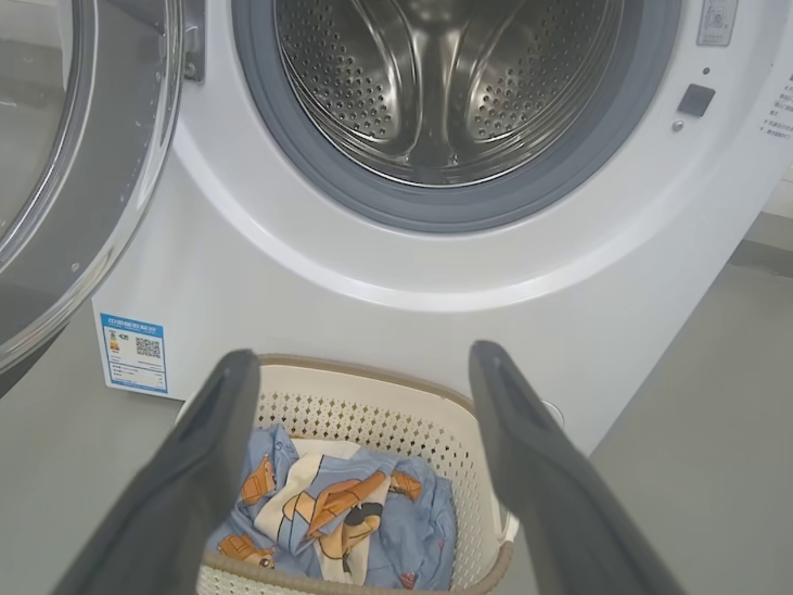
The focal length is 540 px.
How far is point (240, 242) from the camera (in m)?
0.480
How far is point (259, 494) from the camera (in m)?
0.470
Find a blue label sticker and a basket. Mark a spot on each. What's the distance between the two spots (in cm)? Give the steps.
Blue label sticker: pixel (135, 339), depth ≈ 55.1 cm
Basket: pixel (400, 415), depth ≈ 56.4 cm
Offset in the image plane ≈ 28.5 cm
Depth offset = 56.4 − 55.1 = 1.3 cm
Total distance = √(offset in the image plane² + depth offset²) = √(28.5² + 1.3²) = 28.5 cm
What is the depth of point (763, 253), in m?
1.277
